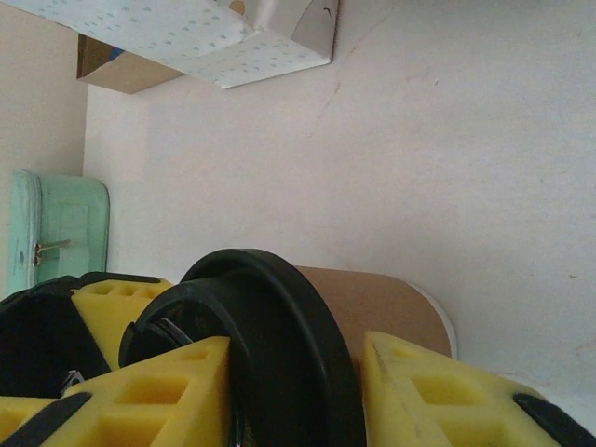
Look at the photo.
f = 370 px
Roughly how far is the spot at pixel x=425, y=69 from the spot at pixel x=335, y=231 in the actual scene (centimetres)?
~9.0 centimetres.

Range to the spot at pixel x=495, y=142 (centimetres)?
~14.1 centimetres.

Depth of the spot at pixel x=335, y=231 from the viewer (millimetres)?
~199 millimetres.

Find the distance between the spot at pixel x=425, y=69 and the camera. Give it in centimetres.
~16.3 centimetres.

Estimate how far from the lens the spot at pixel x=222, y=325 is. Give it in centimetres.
~9.2 centimetres.

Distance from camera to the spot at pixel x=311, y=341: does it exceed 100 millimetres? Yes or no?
No.

